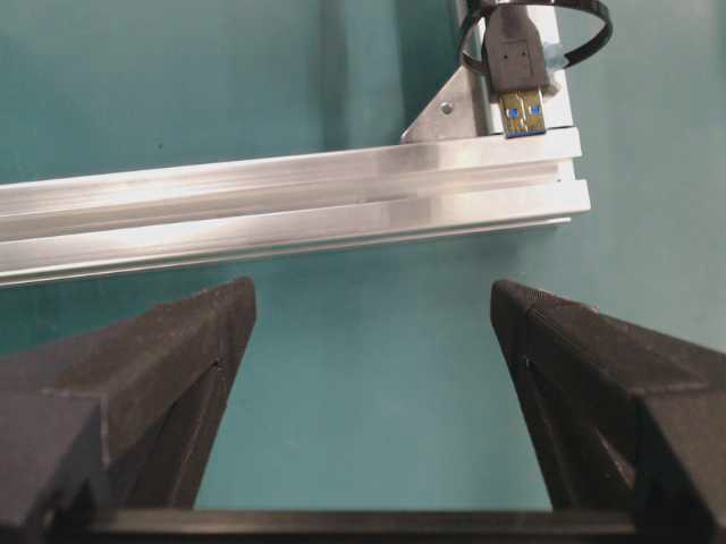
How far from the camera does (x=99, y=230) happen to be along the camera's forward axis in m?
0.235

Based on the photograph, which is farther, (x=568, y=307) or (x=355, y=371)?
(x=355, y=371)

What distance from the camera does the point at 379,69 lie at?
0.276 metres

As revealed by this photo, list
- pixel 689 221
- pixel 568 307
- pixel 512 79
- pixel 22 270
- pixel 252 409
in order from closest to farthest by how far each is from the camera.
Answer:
pixel 568 307 < pixel 512 79 < pixel 22 270 < pixel 252 409 < pixel 689 221

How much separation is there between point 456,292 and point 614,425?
0.170 meters

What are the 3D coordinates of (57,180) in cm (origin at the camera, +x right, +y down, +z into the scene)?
(-9.4, -2.8, 23.2)

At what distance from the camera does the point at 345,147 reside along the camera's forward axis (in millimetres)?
270

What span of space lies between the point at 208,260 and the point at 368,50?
0.103 meters

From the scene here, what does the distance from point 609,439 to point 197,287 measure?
7.25 inches

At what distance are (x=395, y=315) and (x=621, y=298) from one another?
0.086 meters

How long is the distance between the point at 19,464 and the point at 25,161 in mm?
206

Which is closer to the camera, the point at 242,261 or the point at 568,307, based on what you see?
the point at 568,307

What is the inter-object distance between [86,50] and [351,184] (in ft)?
0.376

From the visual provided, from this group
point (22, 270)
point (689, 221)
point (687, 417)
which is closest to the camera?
point (687, 417)

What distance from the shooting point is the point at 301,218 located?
9.33 inches

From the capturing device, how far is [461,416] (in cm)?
26.0

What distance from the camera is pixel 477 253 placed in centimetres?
26.9

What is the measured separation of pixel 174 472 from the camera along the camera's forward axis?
0.112 m

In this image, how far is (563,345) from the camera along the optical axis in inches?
4.55

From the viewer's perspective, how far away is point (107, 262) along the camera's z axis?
0.230 m

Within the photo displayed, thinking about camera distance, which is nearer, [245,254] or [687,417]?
[687,417]

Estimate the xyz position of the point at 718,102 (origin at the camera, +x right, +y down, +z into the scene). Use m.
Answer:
(0.146, -0.066, 0.285)

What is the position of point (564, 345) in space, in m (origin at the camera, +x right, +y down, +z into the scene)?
(0.034, 0.012, 0.116)
